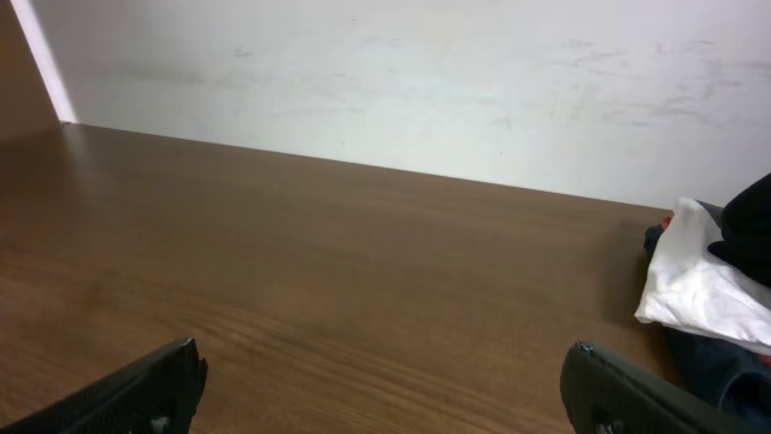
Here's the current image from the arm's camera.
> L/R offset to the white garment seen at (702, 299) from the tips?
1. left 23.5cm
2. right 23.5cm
2
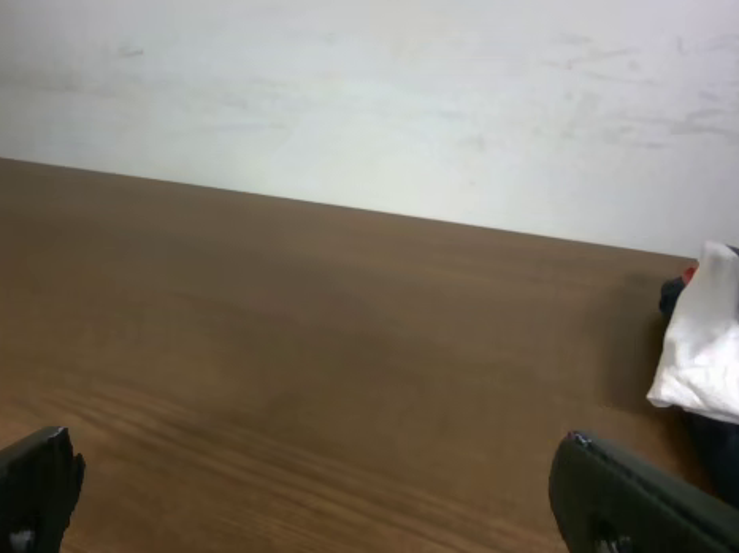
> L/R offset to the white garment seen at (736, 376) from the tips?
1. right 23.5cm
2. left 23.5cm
1
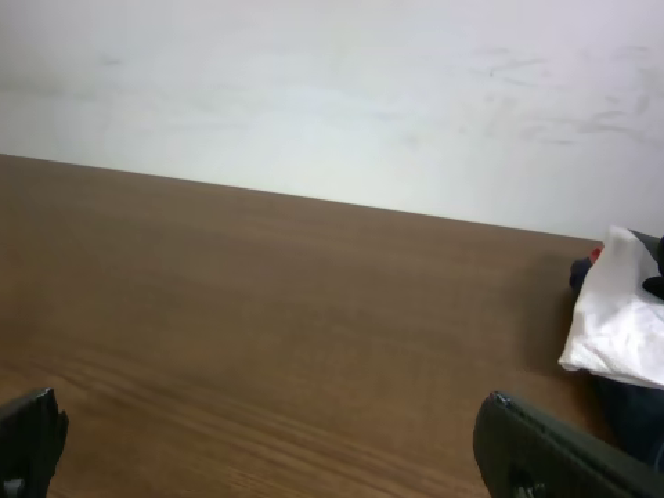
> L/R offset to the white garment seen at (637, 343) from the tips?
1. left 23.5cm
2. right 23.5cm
2
